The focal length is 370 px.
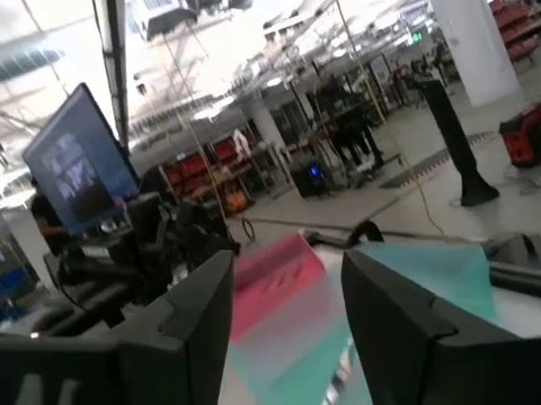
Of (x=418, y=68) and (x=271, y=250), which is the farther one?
(x=418, y=68)

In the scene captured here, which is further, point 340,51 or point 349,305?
point 340,51

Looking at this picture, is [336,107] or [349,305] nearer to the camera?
[349,305]

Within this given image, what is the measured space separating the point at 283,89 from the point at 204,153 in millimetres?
1454

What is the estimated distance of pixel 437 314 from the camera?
6.8 cm

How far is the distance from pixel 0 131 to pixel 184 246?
15.921ft

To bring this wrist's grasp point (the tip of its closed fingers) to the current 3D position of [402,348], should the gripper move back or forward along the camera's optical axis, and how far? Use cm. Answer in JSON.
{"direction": "back", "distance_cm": 3.6}

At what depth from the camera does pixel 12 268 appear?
13.706 feet

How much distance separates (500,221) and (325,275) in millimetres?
2243

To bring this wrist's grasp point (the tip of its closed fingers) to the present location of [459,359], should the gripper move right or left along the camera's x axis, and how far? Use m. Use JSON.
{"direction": "right", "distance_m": 0.024}

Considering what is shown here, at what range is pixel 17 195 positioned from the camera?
440.6 centimetres

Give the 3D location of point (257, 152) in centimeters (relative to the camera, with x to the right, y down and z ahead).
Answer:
(-19.8, -73.6, 537.7)

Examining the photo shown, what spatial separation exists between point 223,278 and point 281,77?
5445 mm

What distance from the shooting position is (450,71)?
5.029 m

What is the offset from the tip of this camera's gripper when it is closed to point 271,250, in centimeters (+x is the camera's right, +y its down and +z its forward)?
(-0.4, 8.2, 66.3)

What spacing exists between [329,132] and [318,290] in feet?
14.545

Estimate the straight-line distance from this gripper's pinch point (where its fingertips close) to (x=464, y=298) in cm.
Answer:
37.6

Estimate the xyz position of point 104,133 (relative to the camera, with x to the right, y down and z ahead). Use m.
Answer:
(-0.550, -0.229, 1.176)

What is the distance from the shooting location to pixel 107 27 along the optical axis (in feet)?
11.534

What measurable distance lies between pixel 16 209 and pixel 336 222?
3865mm

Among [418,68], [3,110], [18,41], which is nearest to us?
[18,41]

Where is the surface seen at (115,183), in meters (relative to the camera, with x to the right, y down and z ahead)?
(-0.531, -0.064, 1.220)

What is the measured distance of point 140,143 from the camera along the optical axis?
5004 mm

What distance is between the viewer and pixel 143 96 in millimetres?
4989

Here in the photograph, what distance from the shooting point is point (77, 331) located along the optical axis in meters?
1.082

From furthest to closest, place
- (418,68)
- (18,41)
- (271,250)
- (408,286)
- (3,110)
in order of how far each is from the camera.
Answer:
(418,68), (3,110), (18,41), (271,250), (408,286)

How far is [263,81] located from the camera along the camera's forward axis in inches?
206.98
